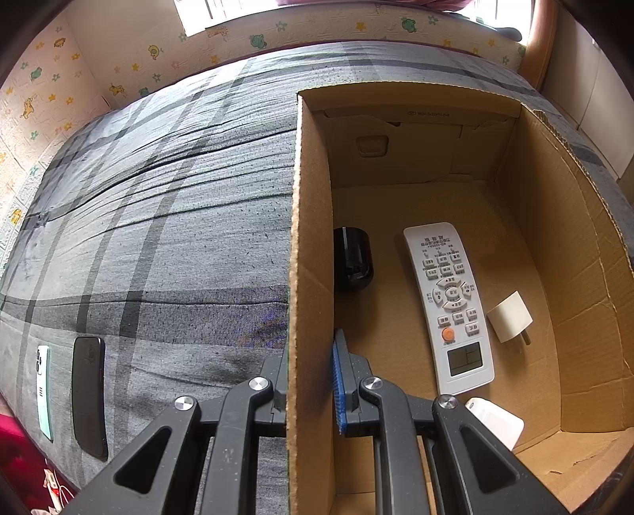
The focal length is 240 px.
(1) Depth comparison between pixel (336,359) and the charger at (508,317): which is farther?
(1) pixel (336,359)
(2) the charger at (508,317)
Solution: 2
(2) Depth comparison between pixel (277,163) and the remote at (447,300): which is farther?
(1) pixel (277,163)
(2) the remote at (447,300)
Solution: 1
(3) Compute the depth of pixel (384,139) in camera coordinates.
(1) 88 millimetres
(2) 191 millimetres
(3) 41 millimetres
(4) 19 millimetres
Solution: 2
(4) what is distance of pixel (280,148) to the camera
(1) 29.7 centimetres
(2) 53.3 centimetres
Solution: 1
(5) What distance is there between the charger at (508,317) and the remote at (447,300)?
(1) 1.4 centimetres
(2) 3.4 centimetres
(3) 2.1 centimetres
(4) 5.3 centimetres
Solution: 4
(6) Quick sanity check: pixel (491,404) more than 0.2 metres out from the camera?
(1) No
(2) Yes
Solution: 1
